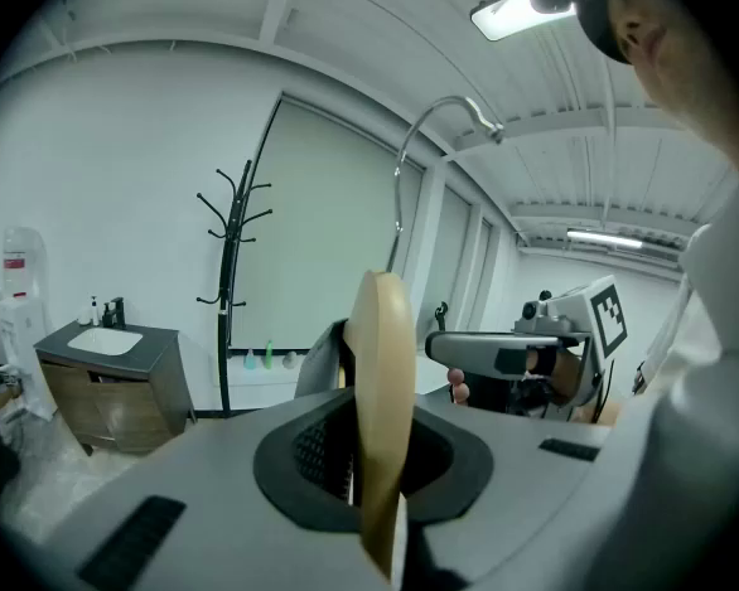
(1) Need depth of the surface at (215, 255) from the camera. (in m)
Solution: 0.94 m
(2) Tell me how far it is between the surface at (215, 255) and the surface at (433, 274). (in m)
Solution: 2.10 m
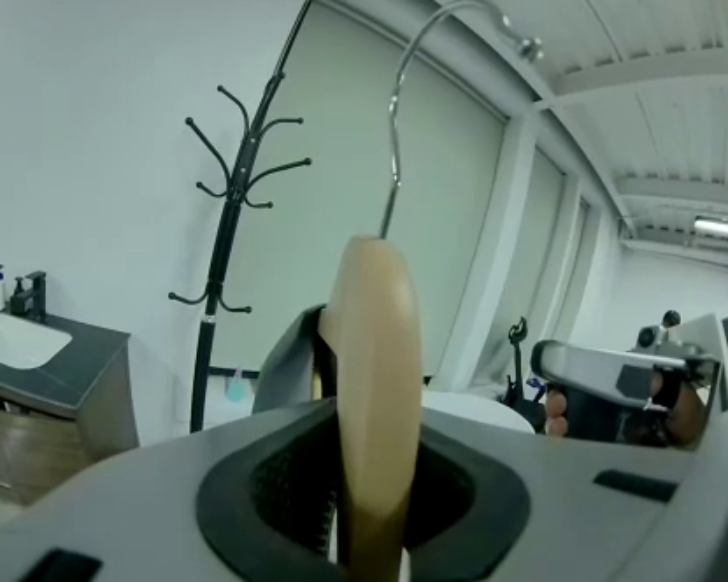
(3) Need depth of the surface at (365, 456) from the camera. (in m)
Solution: 0.06 m
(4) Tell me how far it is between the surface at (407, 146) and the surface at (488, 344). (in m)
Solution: 1.65 m
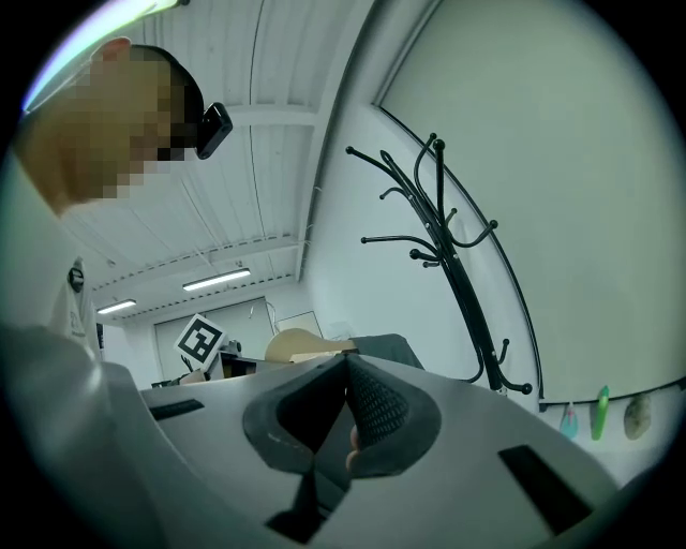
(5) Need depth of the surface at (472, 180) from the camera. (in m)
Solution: 0.55 m
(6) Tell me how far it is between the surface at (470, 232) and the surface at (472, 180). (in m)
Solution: 0.27 m
